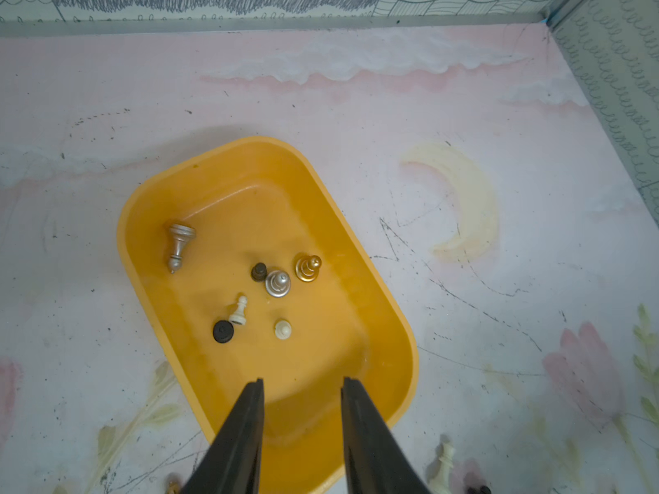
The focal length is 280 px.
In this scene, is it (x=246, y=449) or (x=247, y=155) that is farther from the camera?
(x=247, y=155)

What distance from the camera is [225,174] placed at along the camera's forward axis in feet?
0.82

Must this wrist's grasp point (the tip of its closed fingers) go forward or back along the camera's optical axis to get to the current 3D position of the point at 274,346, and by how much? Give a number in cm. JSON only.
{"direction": "forward", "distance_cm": 16.2}

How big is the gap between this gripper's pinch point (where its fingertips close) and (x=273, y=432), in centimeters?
18.2

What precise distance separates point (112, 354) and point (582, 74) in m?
0.84

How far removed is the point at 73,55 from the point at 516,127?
1.896 feet

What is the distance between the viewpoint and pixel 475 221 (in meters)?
0.37

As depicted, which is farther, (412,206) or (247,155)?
(412,206)

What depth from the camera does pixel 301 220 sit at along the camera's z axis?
11.50 inches

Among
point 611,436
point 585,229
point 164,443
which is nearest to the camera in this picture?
point 164,443

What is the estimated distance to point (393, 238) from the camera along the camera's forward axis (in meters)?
0.33

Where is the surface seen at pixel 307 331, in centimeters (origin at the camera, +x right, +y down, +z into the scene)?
(-2.3, 7.7, 27.0)

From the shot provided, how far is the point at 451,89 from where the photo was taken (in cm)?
42.0

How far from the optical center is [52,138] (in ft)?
0.80

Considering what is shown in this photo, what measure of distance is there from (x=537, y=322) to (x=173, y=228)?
0.42 meters

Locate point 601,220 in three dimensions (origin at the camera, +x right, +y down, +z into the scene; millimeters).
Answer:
(385, -36, 436)

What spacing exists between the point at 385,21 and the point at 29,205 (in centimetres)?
51.3

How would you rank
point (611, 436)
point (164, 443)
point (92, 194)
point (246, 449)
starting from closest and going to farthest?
point (246, 449)
point (164, 443)
point (92, 194)
point (611, 436)

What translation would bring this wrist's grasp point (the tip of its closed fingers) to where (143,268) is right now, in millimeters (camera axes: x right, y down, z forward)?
(-132, -33, 102)

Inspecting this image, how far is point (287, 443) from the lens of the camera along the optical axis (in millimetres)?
239

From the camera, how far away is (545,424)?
1.072ft

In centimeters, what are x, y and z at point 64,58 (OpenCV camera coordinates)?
(-28.4, -18.9, 26.5)

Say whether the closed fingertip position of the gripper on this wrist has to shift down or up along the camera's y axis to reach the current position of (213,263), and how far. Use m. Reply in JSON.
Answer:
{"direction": "up", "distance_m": 0.033}

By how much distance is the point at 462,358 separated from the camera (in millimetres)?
317

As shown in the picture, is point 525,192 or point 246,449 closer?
point 246,449

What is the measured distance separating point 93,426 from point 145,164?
221 mm

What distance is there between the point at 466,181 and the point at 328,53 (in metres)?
0.24
